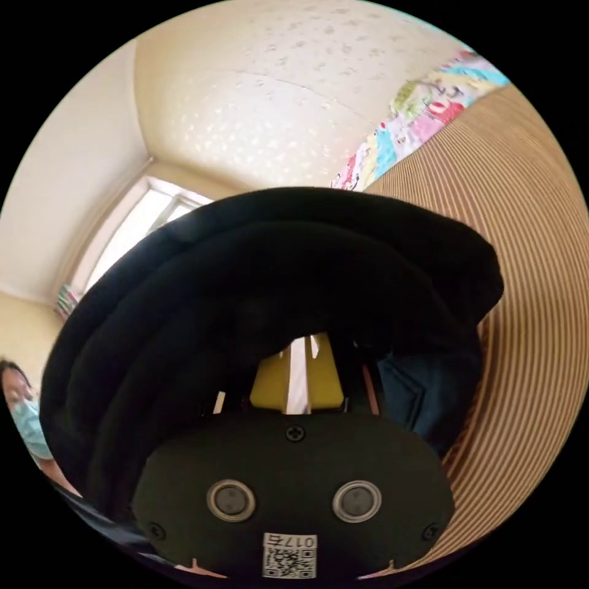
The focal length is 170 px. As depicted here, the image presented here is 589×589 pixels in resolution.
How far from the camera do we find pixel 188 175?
5.181 feet

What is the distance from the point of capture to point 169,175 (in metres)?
1.506

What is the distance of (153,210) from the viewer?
1624 mm
